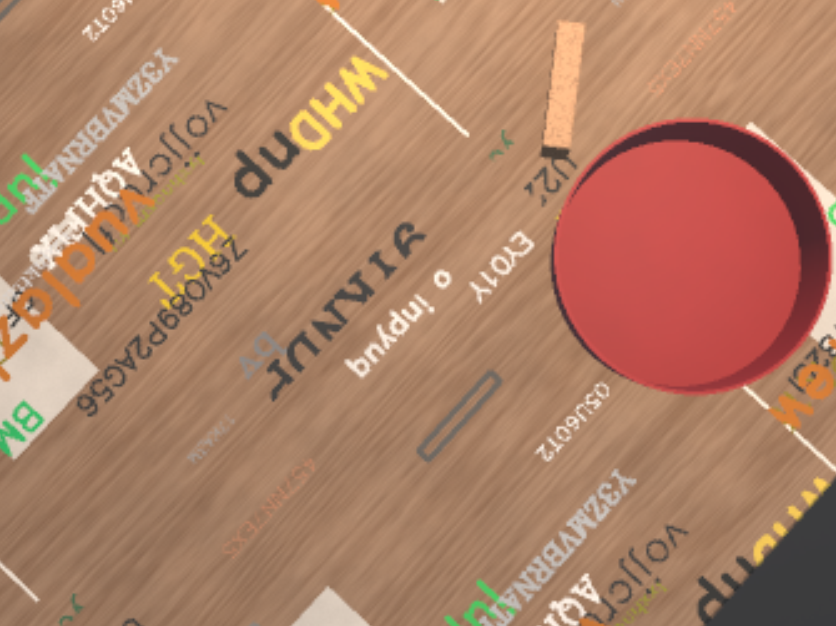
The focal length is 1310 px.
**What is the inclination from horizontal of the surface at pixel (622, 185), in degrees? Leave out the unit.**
0

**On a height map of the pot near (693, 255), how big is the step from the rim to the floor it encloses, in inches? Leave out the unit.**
2.6

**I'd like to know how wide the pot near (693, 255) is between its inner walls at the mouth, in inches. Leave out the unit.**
5.9

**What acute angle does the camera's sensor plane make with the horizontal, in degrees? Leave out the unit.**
4

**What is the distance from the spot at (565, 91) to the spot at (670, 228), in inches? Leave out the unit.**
4.3

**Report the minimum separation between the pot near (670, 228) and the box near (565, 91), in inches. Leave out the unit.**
0.6

